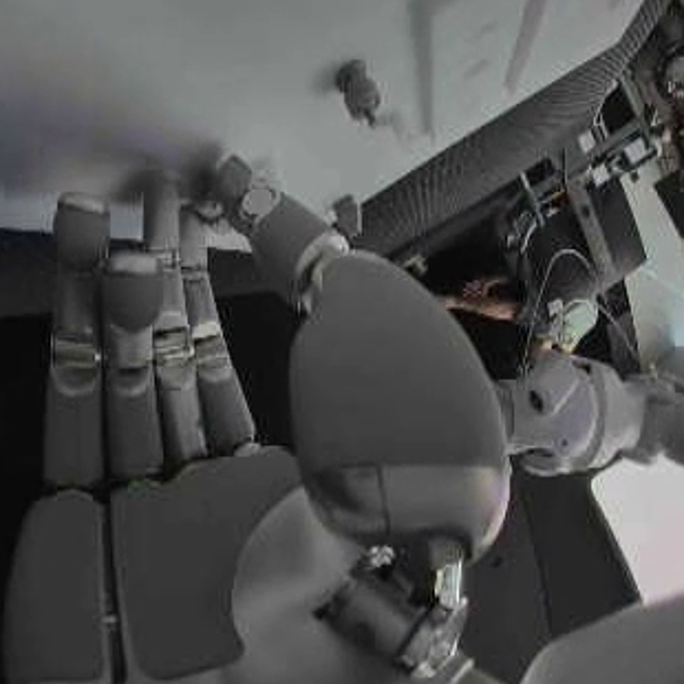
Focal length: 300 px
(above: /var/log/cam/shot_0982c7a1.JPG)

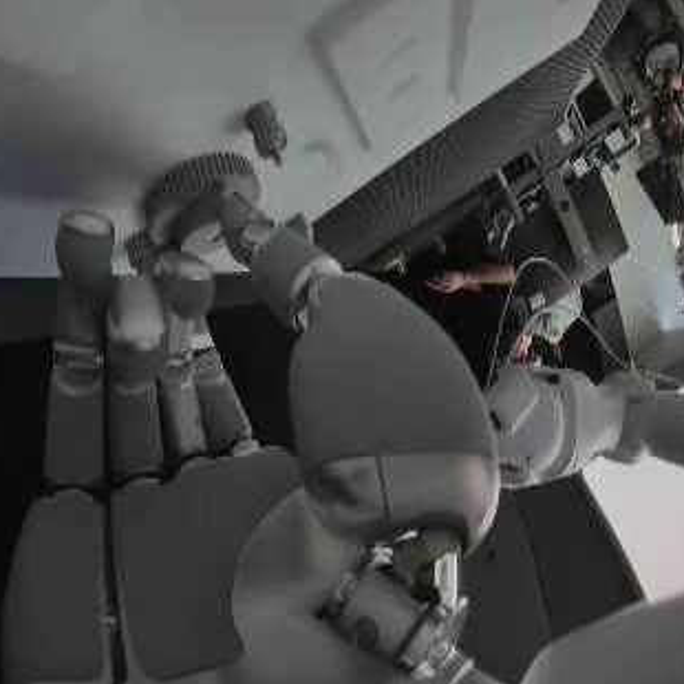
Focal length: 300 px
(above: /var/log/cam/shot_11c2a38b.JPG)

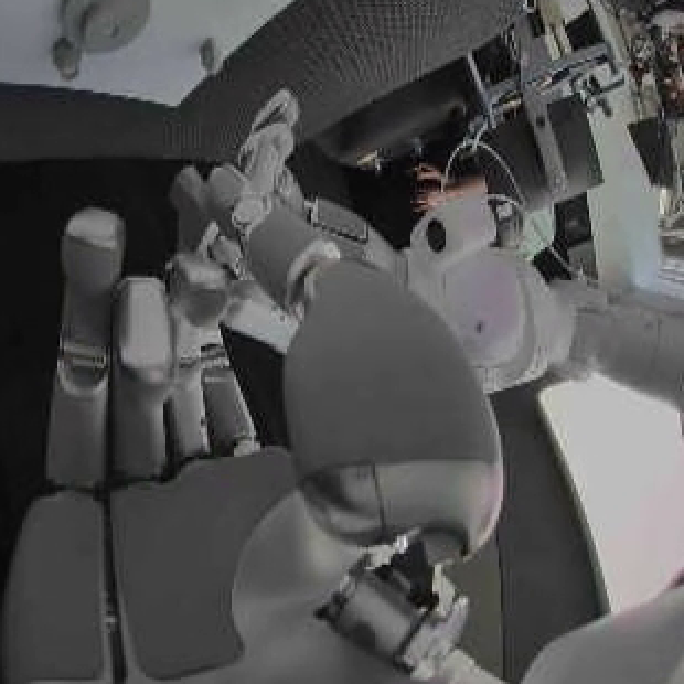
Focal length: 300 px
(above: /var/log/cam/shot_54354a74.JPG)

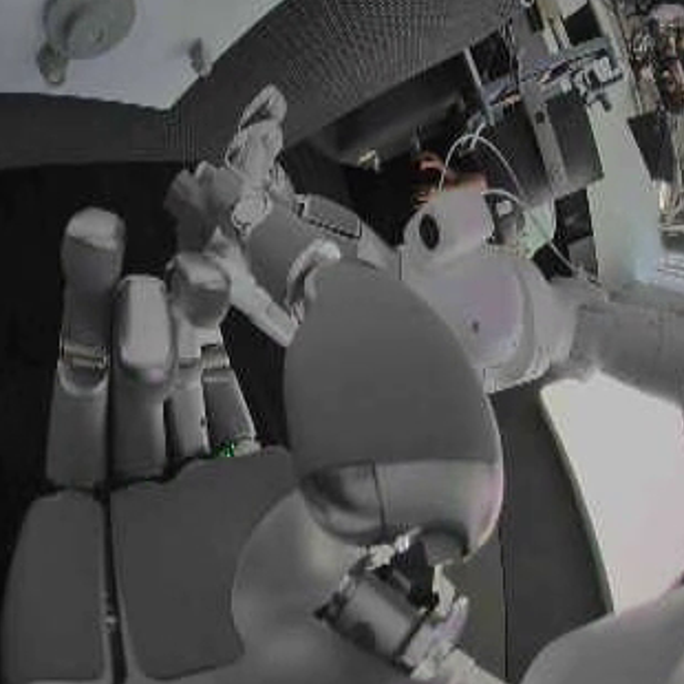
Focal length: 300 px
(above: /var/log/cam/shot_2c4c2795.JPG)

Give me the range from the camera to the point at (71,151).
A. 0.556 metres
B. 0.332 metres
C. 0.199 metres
C. 0.199 metres
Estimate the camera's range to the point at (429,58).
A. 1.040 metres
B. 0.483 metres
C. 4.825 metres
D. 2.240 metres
B. 0.483 metres
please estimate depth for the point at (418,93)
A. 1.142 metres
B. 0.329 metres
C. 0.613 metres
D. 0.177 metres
A. 1.142 metres
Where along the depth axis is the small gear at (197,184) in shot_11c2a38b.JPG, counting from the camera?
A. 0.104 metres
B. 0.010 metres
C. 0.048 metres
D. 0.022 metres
A. 0.104 metres
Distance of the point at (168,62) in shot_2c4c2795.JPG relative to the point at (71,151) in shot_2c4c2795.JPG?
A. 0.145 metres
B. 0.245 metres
A. 0.145 metres
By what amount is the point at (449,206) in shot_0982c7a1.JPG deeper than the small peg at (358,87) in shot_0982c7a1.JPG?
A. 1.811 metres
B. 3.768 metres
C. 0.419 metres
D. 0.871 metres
C. 0.419 metres
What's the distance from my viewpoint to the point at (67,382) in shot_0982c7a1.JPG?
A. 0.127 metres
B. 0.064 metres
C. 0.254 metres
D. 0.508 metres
B. 0.064 metres
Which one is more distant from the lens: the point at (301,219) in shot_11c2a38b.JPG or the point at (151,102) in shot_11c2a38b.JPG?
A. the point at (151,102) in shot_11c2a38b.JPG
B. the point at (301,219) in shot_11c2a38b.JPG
B. the point at (301,219) in shot_11c2a38b.JPG
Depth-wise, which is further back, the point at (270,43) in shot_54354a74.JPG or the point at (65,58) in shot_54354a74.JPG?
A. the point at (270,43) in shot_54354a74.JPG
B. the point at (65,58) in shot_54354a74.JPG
A. the point at (270,43) in shot_54354a74.JPG
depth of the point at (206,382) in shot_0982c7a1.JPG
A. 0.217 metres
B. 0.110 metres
B. 0.110 metres
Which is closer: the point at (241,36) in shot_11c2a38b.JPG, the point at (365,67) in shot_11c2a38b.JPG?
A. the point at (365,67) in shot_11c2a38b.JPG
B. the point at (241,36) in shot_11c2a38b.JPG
B. the point at (241,36) in shot_11c2a38b.JPG
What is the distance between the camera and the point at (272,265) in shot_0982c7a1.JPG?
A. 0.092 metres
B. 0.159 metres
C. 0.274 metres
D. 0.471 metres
A. 0.092 metres
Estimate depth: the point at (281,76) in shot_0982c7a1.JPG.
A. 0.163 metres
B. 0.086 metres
B. 0.086 metres
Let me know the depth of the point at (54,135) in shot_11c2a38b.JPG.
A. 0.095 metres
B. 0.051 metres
B. 0.051 metres
